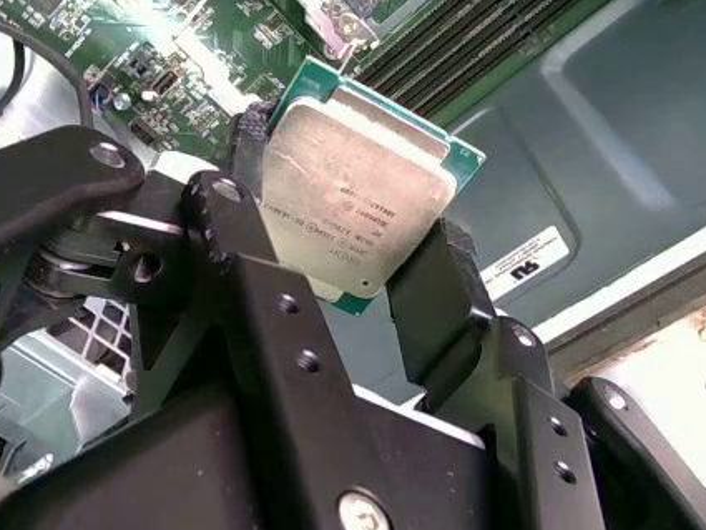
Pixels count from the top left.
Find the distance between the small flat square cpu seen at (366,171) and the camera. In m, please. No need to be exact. Estimated at 0.15 m.
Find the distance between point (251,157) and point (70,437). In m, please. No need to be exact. Around 0.22 m.
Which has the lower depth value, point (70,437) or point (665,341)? The closer one is point (70,437).
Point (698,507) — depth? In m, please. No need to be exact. Approximately 0.10 m.
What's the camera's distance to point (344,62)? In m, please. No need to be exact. About 0.27 m.
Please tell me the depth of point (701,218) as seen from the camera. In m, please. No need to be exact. It's 0.19 m away.
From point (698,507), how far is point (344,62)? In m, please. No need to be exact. Approximately 0.21 m.
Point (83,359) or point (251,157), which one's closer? Point (251,157), I think.
